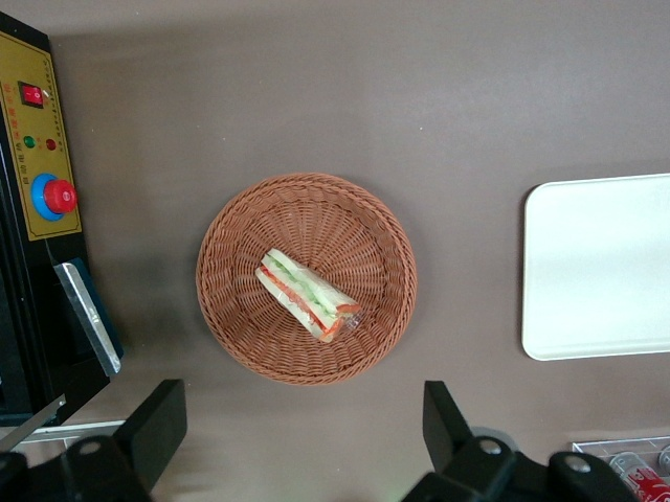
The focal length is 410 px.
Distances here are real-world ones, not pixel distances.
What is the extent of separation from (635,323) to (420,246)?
0.346 metres

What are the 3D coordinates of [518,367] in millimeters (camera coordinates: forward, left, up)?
(621, -278, -171)

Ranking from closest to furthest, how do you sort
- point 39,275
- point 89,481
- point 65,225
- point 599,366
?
point 89,481 → point 39,275 → point 65,225 → point 599,366

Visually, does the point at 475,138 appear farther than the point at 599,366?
No

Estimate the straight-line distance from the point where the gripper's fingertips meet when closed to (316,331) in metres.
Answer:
0.318

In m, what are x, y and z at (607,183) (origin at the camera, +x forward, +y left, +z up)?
(0.556, -0.372, 0.101)

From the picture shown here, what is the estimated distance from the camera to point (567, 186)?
0.557 metres

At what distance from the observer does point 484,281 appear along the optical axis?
592 mm

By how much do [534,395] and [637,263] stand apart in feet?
0.812

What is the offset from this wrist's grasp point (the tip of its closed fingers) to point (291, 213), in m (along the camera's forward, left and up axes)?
(0.396, 0.051, 0.111)

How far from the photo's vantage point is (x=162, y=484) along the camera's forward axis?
677mm

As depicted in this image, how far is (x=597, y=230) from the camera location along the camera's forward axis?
1.871 ft

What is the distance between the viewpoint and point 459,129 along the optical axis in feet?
1.792

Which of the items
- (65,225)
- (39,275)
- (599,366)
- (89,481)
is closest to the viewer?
(89,481)

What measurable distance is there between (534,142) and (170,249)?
53.2 cm

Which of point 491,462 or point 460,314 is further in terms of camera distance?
point 460,314

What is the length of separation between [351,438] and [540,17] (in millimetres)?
660

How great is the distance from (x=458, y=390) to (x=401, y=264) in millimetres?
245

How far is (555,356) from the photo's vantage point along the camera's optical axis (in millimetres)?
610

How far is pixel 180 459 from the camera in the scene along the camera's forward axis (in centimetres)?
66.5

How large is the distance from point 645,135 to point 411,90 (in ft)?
1.057

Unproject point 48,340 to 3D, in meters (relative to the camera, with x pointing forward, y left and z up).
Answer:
(0.489, 0.351, -0.102)

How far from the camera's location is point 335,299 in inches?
19.70

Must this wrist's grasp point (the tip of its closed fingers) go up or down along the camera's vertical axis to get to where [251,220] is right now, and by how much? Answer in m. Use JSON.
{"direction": "up", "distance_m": 0.102}

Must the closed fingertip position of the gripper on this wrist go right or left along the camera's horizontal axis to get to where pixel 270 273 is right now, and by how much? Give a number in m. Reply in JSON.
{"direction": "left", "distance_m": 0.077}

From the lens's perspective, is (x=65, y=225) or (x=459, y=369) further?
(x=459, y=369)

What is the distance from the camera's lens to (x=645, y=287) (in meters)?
0.588
